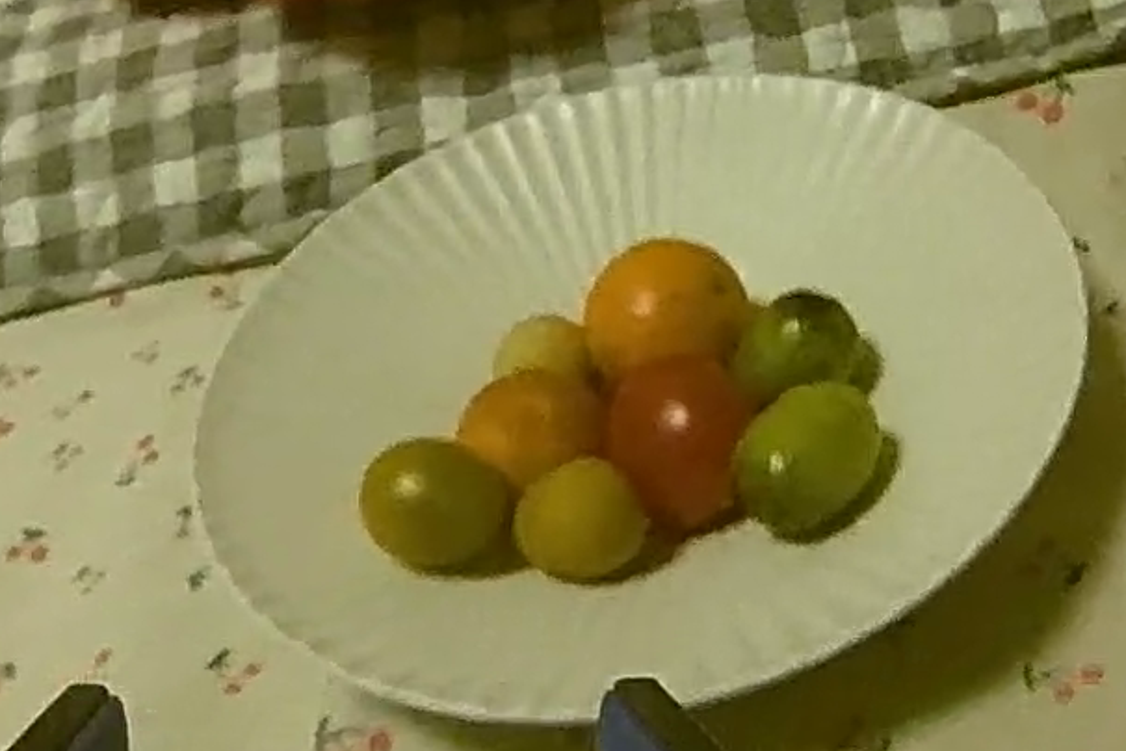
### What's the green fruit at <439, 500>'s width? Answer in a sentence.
Edge to edge, the green fruit at <439, 500> spans 3.1 cm.

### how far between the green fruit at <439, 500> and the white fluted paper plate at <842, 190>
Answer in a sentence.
As the crow flies, the green fruit at <439, 500> to the white fluted paper plate at <842, 190> is 13.6 cm.

